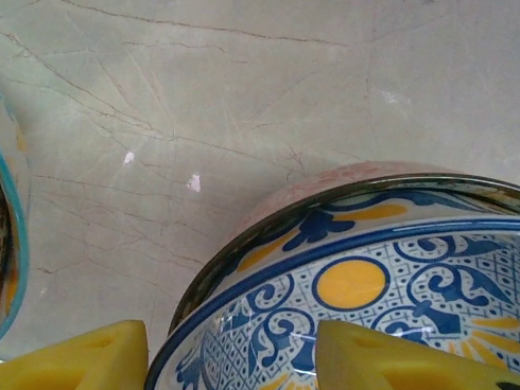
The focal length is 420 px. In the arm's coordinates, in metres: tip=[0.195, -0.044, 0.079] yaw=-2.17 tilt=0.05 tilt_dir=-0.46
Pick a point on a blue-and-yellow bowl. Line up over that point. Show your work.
Blue-and-yellow bowl: pixel (373, 289)
Going straight down, the gripper lands at: (231, 210)
Gap right in the picture ≈ 0.046 m
Gap up in the picture ≈ -0.017 m
Picture right, in the arm's axes = (cos(yaw), sin(yaw)) = (cos(-2.17), sin(-2.17)) = (-0.564, -0.826)
Picture up, in the arm's axes = (-sin(yaw), cos(yaw)) = (0.826, -0.564)
Move = gap right * picture right + gap up * picture up = 0.046 * (-0.564, -0.826) + (-0.017) * (0.826, -0.564) = (-0.040, -0.028) m
Target = tip + move = (0.195, -0.044) + (-0.040, -0.028) = (0.155, -0.072) m
Length of the move = sqrt((-0.040)^2 + (-0.028)^2) = 0.049 m
Already lined up (within 0.02 m)? 0.049 >= 0.02, so no
